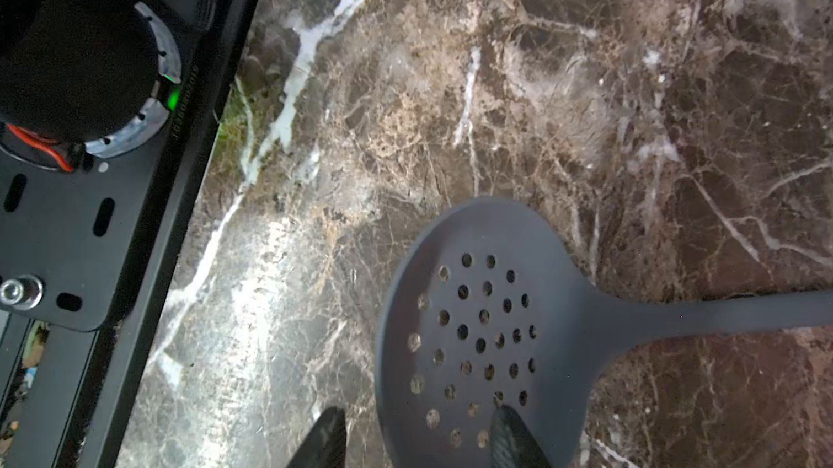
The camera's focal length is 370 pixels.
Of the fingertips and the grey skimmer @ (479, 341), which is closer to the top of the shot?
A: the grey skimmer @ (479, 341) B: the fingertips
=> A
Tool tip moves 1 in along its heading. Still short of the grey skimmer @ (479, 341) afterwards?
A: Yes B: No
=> A
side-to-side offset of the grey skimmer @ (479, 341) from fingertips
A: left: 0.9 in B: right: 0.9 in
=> B
